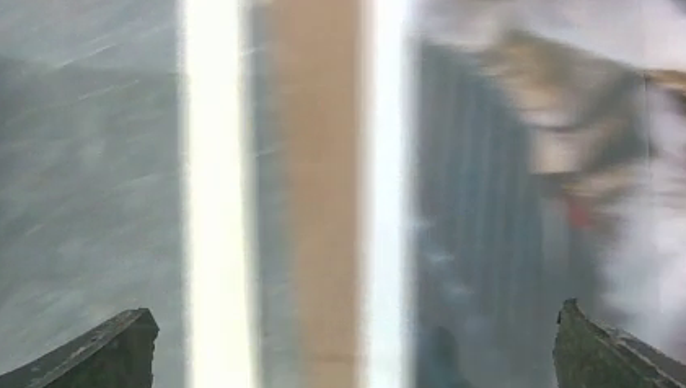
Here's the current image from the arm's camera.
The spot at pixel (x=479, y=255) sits 23.8 cm from the camera.
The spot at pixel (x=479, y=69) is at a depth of 25.2 cm.
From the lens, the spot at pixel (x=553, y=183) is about 23.7 cm away.
